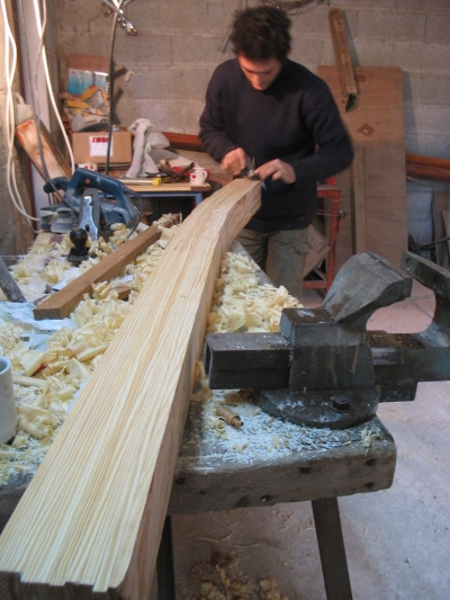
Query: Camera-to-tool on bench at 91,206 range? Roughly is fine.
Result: It's 226 cm away.
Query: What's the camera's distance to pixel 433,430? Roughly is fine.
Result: I'd estimate 240 cm.
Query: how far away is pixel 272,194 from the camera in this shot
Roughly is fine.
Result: 241 cm, roughly.
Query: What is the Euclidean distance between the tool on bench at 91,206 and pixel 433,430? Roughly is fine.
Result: 138 cm
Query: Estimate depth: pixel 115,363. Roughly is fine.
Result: I'd say 141 cm.
